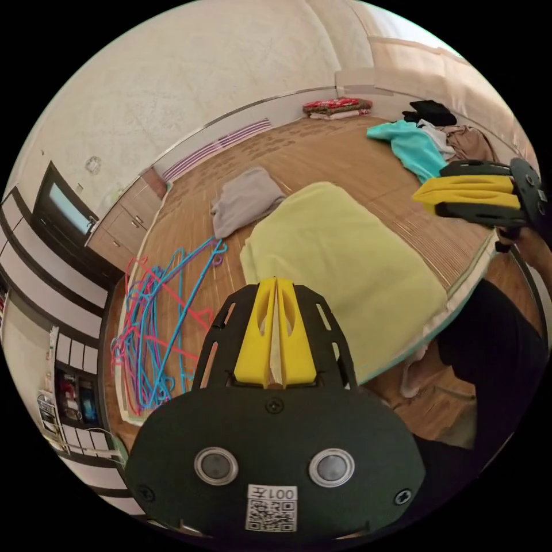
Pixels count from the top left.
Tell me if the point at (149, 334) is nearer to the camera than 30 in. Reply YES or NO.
YES.

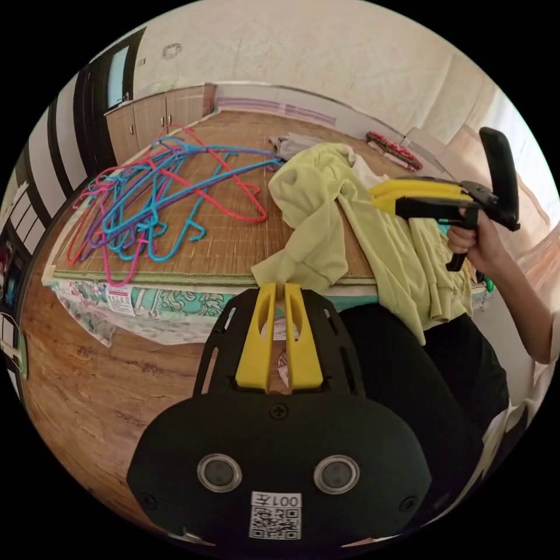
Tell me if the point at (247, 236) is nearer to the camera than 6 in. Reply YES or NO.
NO.

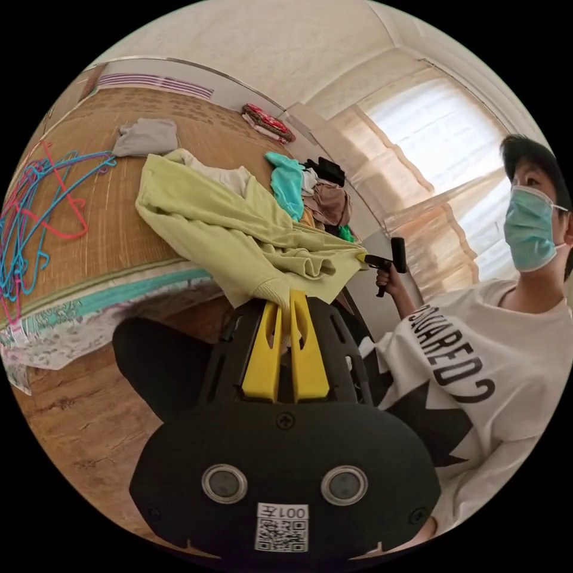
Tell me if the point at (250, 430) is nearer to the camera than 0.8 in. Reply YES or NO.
NO.

